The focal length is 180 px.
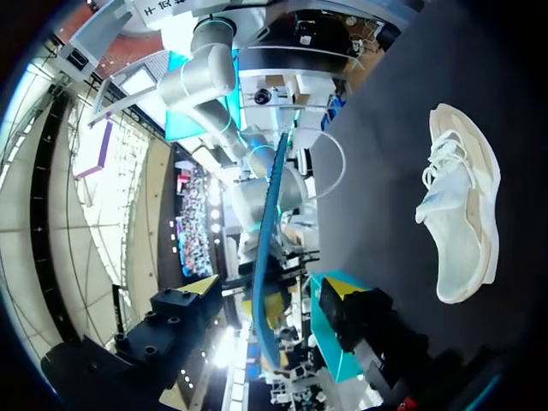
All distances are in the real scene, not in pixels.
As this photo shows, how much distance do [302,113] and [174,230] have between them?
5648 mm

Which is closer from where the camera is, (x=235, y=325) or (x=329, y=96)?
(x=329, y=96)

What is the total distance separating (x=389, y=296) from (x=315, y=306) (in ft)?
1.344

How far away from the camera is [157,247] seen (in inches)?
190.87

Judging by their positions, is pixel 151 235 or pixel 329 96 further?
pixel 151 235

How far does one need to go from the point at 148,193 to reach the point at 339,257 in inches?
232.99

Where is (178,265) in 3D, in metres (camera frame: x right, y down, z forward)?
(-3.460, 2.035, 5.860)

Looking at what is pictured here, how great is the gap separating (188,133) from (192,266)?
5.971m

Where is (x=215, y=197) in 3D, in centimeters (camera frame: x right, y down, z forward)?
(-199.6, -44.6, 616.7)

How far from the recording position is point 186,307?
0.061 metres

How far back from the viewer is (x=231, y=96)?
120.7cm

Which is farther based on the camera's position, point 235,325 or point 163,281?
point 235,325

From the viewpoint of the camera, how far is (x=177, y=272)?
18.798 feet

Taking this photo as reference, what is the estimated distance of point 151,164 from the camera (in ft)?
16.007

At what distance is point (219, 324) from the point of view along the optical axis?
19.965 ft

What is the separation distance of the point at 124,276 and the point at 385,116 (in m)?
6.353

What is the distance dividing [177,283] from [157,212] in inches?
105.33

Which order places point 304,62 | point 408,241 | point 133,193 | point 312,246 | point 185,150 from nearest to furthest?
point 408,241, point 304,62, point 312,246, point 133,193, point 185,150

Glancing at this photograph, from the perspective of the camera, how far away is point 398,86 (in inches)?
10.33

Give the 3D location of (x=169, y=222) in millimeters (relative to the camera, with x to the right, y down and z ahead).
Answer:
(-3634, 430, 5665)

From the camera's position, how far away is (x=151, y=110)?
257.4cm

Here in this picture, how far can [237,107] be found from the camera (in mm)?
1237

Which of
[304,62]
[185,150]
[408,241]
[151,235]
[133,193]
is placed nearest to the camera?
[408,241]
